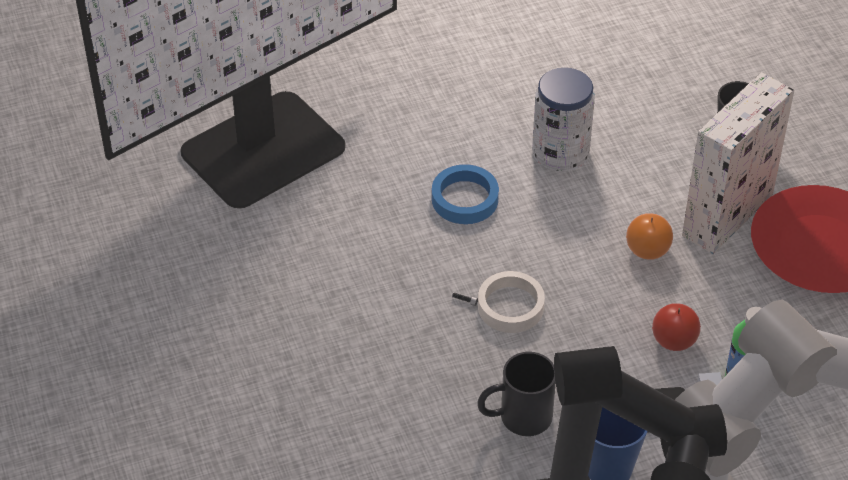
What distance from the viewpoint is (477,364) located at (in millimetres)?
2621

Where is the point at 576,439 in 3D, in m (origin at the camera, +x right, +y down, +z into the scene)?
(0.178, 0.233, 2.158)

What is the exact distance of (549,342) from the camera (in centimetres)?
264.6

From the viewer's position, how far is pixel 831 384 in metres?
2.31

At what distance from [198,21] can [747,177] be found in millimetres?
824

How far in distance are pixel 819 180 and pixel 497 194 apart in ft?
1.65

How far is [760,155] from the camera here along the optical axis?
2.69 metres

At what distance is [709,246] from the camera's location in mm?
2749

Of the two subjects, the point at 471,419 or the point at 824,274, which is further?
the point at 824,274

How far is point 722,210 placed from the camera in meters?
2.69

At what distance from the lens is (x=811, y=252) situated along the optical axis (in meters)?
2.75

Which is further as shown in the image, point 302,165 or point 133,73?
point 302,165

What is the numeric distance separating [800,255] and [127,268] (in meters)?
1.00

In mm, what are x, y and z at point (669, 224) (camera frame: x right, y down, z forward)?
(362, -23, 2730)

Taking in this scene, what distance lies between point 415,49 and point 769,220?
0.66 metres

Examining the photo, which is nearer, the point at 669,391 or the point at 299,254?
the point at 669,391

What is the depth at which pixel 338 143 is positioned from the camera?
289.5 centimetres

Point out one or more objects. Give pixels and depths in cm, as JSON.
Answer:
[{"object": "box", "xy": [736, 162], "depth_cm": 262.9}]
